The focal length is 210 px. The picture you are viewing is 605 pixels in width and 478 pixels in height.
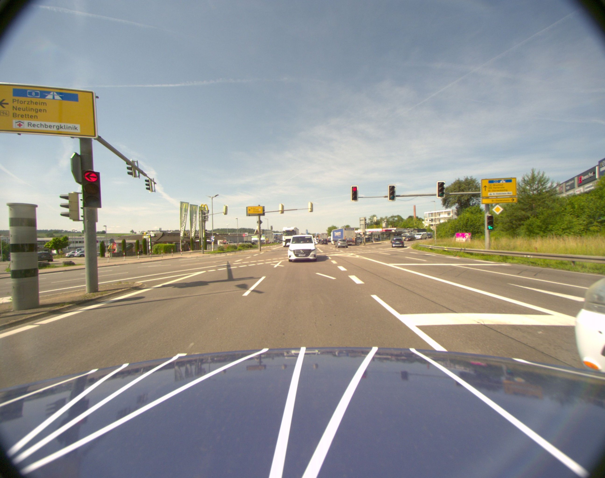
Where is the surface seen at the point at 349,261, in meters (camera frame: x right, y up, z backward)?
(3.20, -1.40, -14.93)

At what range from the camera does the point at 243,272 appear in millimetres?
11302

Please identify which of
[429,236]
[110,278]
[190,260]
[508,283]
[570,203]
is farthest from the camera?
[429,236]

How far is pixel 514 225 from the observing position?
2674 cm

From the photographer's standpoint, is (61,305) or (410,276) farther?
(410,276)

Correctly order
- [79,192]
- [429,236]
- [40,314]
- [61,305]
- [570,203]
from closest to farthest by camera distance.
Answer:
[40,314], [61,305], [79,192], [570,203], [429,236]

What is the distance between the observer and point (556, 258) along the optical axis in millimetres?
11072

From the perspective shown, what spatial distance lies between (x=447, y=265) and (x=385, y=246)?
26829 millimetres

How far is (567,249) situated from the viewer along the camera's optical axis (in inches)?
512

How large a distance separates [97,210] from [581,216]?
39.9 m

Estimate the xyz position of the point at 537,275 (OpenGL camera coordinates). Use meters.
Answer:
(10.35, -1.53, -9.39)

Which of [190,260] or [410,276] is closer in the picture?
[410,276]

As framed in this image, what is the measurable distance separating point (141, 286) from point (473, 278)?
13623 mm

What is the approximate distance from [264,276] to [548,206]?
35336 mm

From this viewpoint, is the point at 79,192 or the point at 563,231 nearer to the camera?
the point at 79,192

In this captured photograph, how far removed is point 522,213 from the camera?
25544 millimetres

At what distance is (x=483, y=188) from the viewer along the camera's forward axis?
53.0 feet

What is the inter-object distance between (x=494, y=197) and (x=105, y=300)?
2307 cm

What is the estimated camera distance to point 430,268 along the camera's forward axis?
1143 centimetres

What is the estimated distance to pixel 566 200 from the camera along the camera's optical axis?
90.7ft

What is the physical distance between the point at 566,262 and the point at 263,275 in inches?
593

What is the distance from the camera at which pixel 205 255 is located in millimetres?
28167

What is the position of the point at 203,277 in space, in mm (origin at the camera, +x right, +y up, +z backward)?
(-4743, -1723, -10030)
